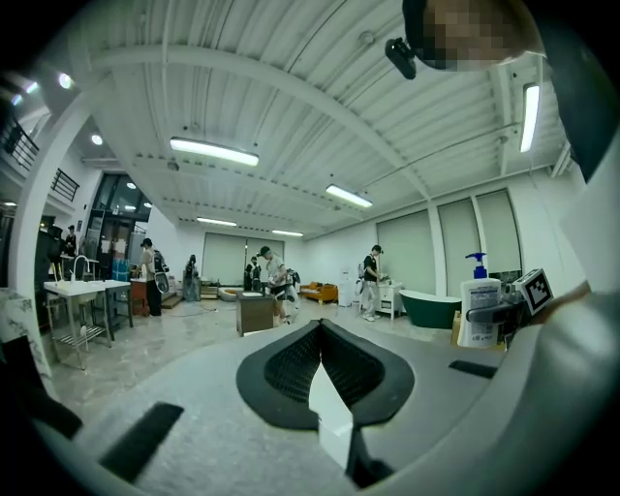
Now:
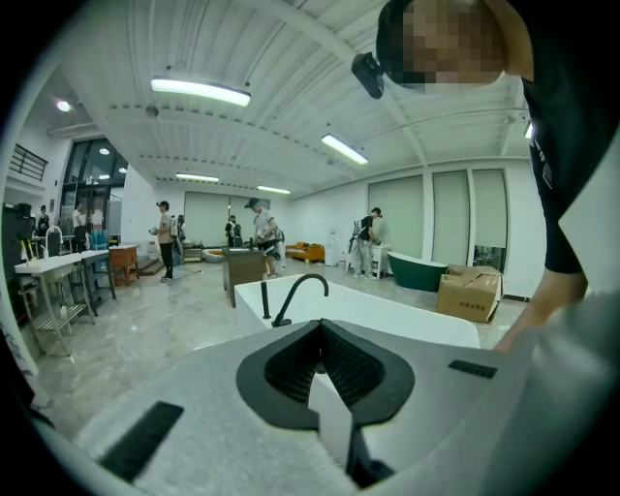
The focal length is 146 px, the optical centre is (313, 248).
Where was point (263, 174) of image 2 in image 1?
[277, 219]
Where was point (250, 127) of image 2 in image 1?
[262, 181]
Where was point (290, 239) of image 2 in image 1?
[304, 279]
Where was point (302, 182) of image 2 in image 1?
[314, 225]
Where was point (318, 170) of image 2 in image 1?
[327, 213]
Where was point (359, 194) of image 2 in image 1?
[369, 233]
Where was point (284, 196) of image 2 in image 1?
[297, 237]
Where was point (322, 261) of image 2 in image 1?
[335, 301]
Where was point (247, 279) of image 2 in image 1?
[257, 325]
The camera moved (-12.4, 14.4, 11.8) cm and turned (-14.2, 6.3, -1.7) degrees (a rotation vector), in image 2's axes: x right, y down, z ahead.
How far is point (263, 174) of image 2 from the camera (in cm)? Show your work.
Match in image 1: (277, 219)
Lens distortion: too large to triangulate
Estimated depth ~ 419.0 cm
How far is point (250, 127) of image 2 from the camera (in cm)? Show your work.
Match in image 1: (262, 181)
Lens distortion: too large to triangulate
Estimated depth ~ 196.9 cm
